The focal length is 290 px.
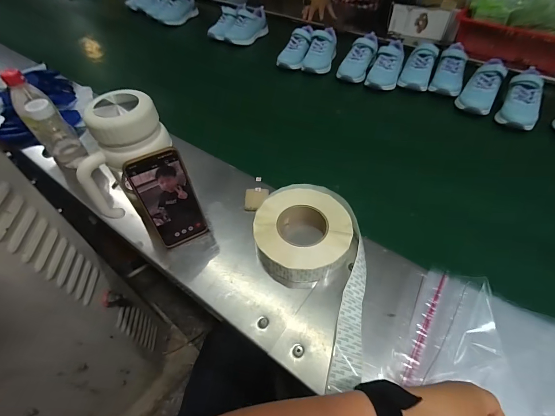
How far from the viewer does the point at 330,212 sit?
472mm

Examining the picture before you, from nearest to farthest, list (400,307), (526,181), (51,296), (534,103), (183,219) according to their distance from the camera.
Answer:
(400,307)
(183,219)
(51,296)
(526,181)
(534,103)

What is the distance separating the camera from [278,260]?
424mm

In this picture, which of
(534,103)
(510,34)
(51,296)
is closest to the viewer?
(51,296)

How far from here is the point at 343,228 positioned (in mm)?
457

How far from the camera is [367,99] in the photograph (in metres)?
0.872

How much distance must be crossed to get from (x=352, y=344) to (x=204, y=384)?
327mm

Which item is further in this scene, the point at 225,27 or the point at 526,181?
the point at 225,27

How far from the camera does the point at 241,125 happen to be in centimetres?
88.0

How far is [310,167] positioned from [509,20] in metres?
0.665

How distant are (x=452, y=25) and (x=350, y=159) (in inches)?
21.25

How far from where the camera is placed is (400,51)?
824 millimetres

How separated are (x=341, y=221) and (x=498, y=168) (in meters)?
0.431

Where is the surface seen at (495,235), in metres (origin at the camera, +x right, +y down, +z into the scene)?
(0.460, 0.057, 0.615)

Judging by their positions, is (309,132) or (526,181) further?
(309,132)

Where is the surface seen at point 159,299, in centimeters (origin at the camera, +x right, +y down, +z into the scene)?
(-46.1, 36.1, 114.5)

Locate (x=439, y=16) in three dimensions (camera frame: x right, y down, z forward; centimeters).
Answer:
(51.5, -60.7, 92.6)

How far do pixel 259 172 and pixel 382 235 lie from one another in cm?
41.2

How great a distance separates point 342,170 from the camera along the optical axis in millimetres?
910

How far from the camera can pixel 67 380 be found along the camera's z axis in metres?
0.635

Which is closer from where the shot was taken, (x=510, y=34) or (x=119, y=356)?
(x=119, y=356)

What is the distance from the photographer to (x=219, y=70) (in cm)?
86.2

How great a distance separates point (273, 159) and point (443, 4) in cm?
83.1
